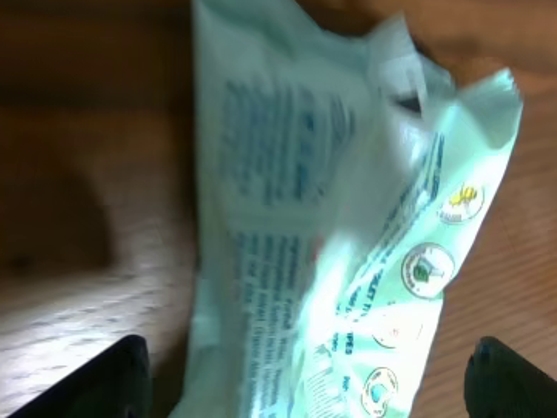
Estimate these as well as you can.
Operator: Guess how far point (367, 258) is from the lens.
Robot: 107 millimetres
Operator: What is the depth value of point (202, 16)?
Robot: 93 millimetres
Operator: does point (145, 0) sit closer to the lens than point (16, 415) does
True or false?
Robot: False
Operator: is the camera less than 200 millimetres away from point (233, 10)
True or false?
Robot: True
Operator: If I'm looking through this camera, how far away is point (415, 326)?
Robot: 125 millimetres
